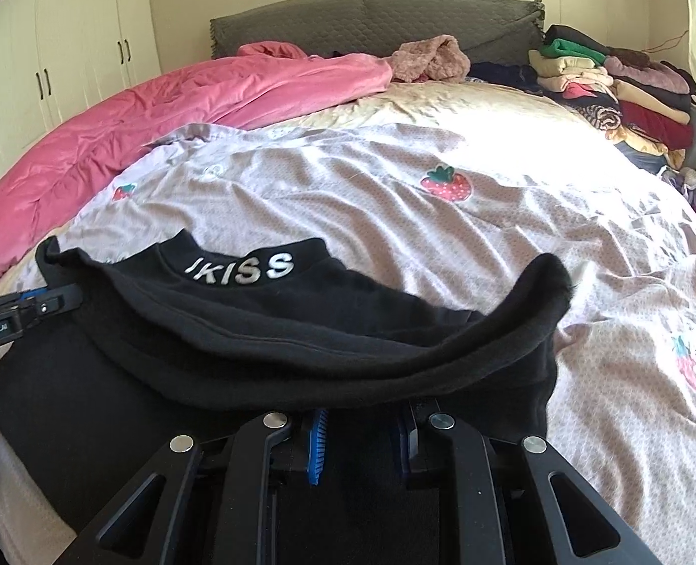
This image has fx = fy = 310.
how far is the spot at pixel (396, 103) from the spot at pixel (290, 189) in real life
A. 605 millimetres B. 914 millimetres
A
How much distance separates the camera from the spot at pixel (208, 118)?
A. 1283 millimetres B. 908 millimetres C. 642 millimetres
C
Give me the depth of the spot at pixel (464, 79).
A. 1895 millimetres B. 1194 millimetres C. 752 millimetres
B
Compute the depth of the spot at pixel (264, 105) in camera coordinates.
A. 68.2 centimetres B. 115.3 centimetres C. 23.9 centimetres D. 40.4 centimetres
A
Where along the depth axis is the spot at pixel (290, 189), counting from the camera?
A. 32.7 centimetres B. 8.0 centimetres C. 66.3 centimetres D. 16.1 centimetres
A
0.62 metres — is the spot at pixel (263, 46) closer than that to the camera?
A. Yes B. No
B
